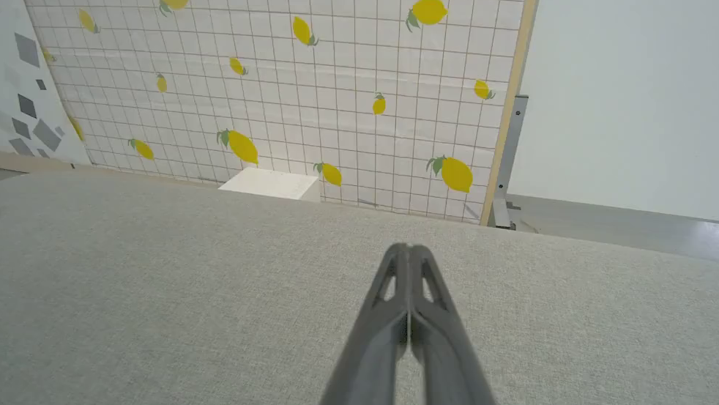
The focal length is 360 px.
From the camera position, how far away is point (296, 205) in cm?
46.5

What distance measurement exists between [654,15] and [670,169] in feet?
1.355

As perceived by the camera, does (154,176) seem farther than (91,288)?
Yes

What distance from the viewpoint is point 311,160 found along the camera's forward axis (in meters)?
1.018

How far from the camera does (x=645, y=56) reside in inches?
32.18

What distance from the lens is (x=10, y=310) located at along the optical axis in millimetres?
301

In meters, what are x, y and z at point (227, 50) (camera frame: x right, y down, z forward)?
(-0.322, -0.373, 0.930)

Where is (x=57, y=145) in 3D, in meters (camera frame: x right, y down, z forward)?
(-0.998, -0.188, 1.266)

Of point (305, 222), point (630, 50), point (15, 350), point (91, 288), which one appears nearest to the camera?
point (15, 350)

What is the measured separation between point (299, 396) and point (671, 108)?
3.628ft

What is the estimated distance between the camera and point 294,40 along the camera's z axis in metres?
0.872

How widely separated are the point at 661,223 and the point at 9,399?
136.5cm

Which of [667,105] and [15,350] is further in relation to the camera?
[667,105]

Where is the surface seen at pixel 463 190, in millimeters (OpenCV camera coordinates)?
(270, -30, 922)

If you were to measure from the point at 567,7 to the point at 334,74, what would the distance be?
0.575 metres

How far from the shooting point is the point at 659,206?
0.971 m

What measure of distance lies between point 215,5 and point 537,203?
102.0 cm

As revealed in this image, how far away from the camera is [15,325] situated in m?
0.288

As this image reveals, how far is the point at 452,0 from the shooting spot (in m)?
0.734

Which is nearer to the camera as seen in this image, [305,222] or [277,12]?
[305,222]

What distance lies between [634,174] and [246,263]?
1.078 metres

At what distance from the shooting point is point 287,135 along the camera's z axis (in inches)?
39.36

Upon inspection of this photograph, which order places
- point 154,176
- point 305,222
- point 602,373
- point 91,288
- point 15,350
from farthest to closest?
point 154,176 > point 305,222 > point 91,288 > point 15,350 > point 602,373
